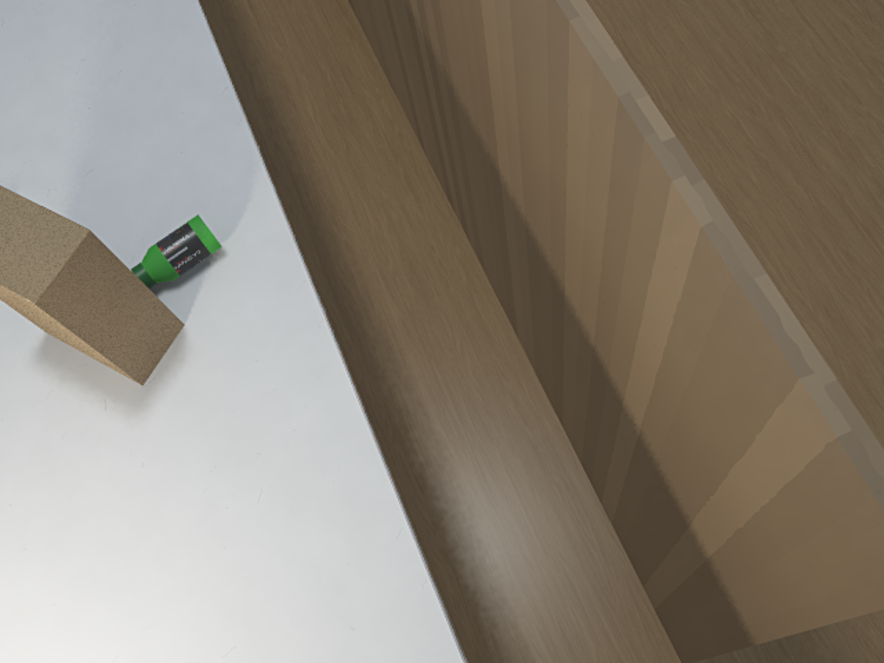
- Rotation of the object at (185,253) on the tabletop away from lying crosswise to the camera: 37 deg
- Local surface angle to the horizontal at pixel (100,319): 90 deg
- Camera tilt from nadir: 24 deg
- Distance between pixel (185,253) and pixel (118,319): 13.4 cm
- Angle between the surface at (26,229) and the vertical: 90 deg
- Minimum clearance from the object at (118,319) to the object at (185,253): 1.2 cm
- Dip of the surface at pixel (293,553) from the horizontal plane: 0 deg
